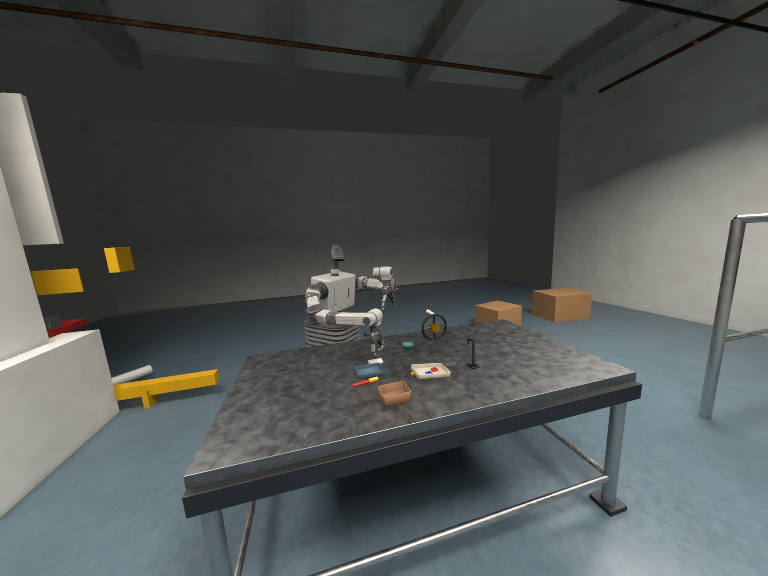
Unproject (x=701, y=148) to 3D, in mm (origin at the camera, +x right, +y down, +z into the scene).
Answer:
(4699, -2065, 4066)

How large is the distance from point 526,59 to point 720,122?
298.8 cm

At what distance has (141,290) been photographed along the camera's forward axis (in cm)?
718.2

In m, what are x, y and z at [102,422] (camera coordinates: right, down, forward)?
(-2.558, 1.222, 2.497)

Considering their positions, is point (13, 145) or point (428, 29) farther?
point (428, 29)

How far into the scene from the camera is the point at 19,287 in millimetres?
2051

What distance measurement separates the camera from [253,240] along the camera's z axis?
768.0 centimetres

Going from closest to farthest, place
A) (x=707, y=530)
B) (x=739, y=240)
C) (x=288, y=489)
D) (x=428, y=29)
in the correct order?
(x=288, y=489)
(x=707, y=530)
(x=739, y=240)
(x=428, y=29)

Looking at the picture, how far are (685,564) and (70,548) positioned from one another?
121.26 inches

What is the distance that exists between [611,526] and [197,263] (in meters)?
8.84

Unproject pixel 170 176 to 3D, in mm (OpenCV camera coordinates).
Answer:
(-5404, -2822, 6954)

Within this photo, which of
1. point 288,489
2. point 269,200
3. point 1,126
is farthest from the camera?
point 269,200

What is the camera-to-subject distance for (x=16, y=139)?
225.9 centimetres

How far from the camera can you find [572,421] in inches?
88.20

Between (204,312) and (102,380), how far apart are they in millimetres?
4501

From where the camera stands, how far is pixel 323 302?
2.04 m

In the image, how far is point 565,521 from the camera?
1478mm

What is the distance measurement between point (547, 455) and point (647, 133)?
5767mm

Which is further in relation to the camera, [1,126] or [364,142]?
[364,142]

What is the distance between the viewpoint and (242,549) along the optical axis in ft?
4.08

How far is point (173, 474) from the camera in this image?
1923mm

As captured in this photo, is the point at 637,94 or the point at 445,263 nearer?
the point at 637,94

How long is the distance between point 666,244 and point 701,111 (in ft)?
6.37
